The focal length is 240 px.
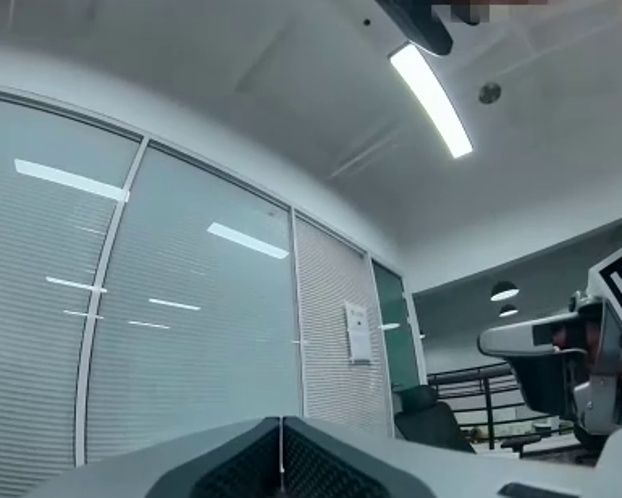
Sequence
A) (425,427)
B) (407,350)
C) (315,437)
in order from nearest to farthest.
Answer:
1. (315,437)
2. (425,427)
3. (407,350)

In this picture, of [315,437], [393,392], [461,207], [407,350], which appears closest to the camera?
[315,437]

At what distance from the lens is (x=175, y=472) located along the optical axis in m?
0.046

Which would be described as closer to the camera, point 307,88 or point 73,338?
point 73,338

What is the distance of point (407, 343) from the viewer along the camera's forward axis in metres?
2.666

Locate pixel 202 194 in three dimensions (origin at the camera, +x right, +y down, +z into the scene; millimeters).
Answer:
(-607, -327, 1328)

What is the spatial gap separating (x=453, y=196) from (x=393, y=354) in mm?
2195

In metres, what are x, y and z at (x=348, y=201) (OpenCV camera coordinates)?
(0.418, -0.541, 2.803)

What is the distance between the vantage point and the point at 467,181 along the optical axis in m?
3.010

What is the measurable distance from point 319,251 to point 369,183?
5.660ft

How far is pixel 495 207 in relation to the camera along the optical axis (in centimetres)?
272.9

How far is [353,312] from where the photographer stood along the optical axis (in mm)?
1916

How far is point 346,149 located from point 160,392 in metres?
3.002

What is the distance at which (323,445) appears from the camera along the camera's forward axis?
0.228 ft

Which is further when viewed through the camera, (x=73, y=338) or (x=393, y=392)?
(x=393, y=392)

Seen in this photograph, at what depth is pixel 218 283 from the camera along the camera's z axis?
115.9cm

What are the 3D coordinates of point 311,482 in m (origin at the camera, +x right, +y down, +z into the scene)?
(0.003, 0.088, 0.067)

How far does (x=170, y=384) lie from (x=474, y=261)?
10.581 feet

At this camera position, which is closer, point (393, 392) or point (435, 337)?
point (393, 392)

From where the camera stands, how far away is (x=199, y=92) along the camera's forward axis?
172.9cm

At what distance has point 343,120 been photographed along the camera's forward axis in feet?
8.434

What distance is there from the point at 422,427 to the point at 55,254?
194.9 cm

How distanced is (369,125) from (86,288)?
2.841m
